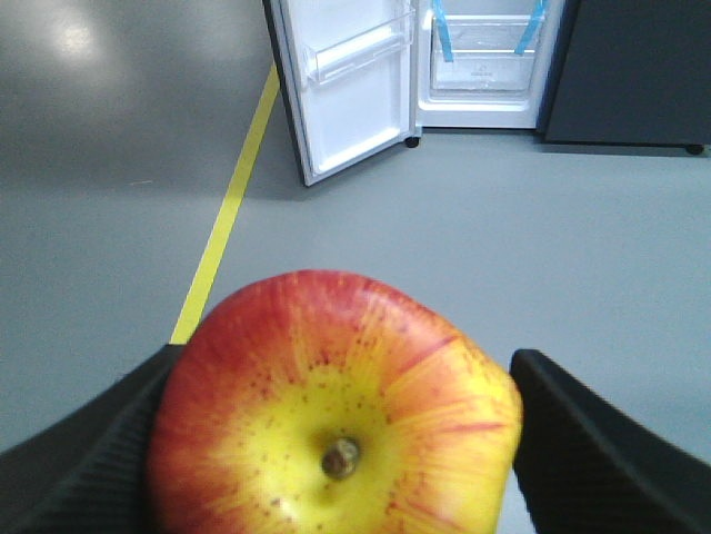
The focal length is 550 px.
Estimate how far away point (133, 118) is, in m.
1.91
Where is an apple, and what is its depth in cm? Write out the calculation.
Position in the image: (329, 408)
Edges: (161, 402), (520, 402)
Apparent size = 520 - 161 = 359 px
Real size ~ 6.6 cm
Depth = focal length * real size / apparent size = 550 * 6.6 / 359 = 10.1 cm
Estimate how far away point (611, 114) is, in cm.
152.0
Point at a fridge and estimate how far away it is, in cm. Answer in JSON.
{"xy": [376, 71], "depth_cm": 141.7}
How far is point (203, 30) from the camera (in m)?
2.23
